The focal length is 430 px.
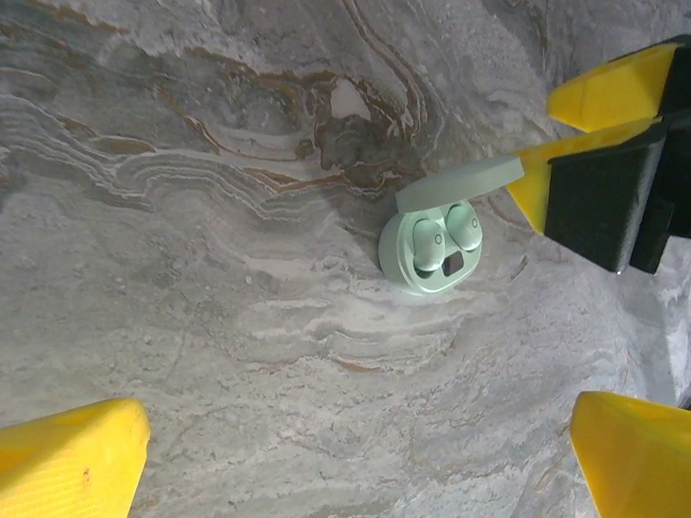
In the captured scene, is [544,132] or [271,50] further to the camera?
[544,132]

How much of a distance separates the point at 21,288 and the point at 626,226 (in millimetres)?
201

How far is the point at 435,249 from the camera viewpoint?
6.96 inches

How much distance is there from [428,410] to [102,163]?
168 mm

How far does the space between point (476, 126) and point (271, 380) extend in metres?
0.179

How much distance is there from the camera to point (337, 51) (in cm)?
18.1

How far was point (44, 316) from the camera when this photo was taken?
0.369ft

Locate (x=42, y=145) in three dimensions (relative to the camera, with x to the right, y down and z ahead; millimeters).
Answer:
(-84, -31, 115)

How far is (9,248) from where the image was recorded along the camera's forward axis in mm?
109

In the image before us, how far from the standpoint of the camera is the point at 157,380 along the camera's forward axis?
129 millimetres

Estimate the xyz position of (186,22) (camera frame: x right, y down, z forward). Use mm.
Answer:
(-55, -80, 141)

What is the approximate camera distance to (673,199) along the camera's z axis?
6.06 inches

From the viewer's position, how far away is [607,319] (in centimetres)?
33.4

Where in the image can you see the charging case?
(404, 268)

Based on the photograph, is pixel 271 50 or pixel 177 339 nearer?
pixel 177 339

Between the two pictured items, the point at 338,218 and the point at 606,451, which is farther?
the point at 338,218

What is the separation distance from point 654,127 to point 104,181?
18.5 cm

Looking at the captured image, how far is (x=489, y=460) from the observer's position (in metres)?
0.228
